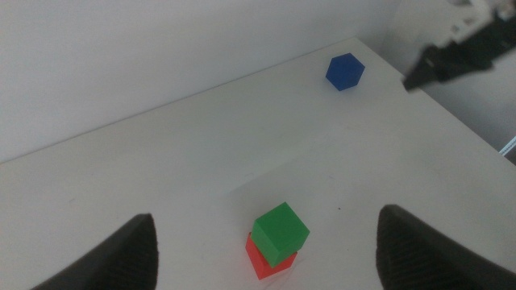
Prompt: How much space is there between your fingertips and the green cube seen at (280,232)? Reply in plain English.
Response: The green cube seen at (280,232) sits 32.5 centimetres from the gripper's fingertips.

